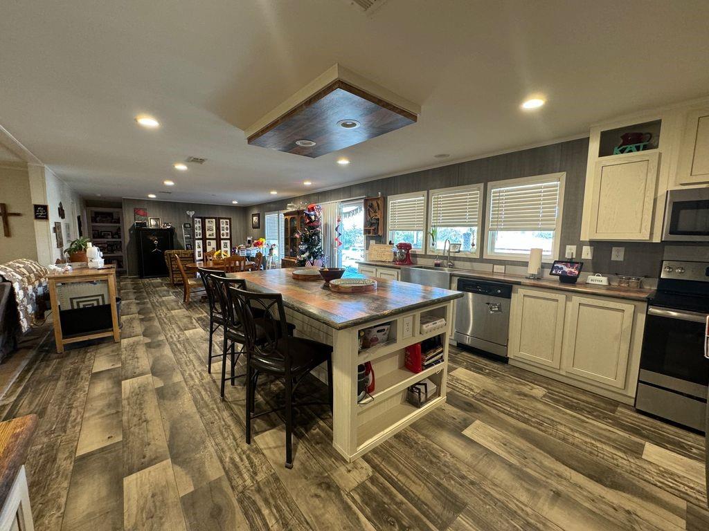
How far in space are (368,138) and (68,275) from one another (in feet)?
11.1

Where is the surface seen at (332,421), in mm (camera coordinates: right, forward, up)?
(-154, 1951, -1104)

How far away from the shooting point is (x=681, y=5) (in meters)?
1.19

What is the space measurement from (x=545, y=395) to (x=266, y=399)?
92.1 inches

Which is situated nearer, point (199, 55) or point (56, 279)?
point (199, 55)

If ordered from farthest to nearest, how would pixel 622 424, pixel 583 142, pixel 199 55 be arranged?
pixel 583 142, pixel 622 424, pixel 199 55

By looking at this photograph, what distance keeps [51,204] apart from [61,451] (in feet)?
14.8

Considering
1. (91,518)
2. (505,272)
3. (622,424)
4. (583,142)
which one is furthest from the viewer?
(505,272)

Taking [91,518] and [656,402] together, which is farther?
[656,402]

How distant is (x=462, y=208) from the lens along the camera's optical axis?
12.1 feet

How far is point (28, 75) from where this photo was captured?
1.74m

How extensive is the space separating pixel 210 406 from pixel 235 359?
534 millimetres

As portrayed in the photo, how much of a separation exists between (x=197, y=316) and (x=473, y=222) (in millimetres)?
4315

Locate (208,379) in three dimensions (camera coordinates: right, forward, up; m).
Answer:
(-1.33, 2.51, -1.04)

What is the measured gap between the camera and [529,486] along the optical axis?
1497mm

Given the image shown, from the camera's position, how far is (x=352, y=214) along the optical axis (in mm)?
5547

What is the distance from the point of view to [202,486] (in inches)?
57.4

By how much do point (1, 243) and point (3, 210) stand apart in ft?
1.60

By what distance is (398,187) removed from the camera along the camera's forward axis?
4.54 metres

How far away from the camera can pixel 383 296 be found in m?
1.97

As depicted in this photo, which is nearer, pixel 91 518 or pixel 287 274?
pixel 91 518

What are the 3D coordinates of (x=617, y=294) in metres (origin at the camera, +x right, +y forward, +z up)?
(2.07, 2.17, -0.23)

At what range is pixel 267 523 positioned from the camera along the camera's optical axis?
1.28 m
